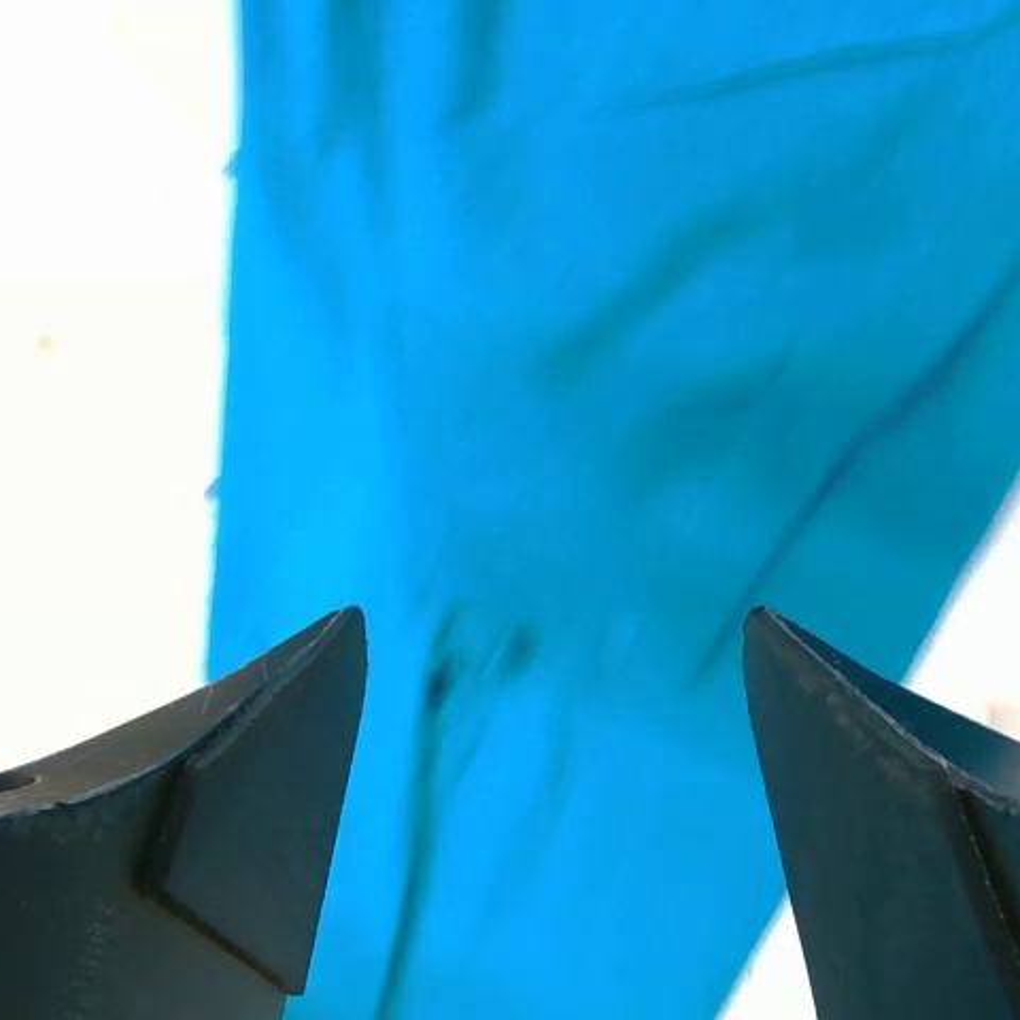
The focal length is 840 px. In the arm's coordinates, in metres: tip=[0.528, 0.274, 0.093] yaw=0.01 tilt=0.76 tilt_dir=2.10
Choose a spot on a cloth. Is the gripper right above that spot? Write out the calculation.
Cloth: pixel (651, 381)
Spot straight below the gripper: (668, 539)
Gap right in the picture ≈ -0.005 m
Gap up in the picture ≈ 0.038 m
Picture right, in the arm's axes = (cos(yaw), sin(yaw)) = (cos(0.01), sin(0.01)) = (1.000, 0.010)
Picture up, in the arm's axes = (-sin(yaw), cos(yaw)) = (-0.010, 1.000)
Move = gap right · picture right + gap up · picture up = -0.005 · (1.000, 0.010) + 0.038 · (-0.010, 1.000) = (-0.005, 0.038) m
New position = tip + move = (0.528, 0.274) + (-0.005, 0.038) = (0.523, 0.312) m
Distance to move = √((-0.005)² + 0.038²) = 0.038 m
Lined up (within 0.02 m)? 0.038 ≥ 0.02, so no
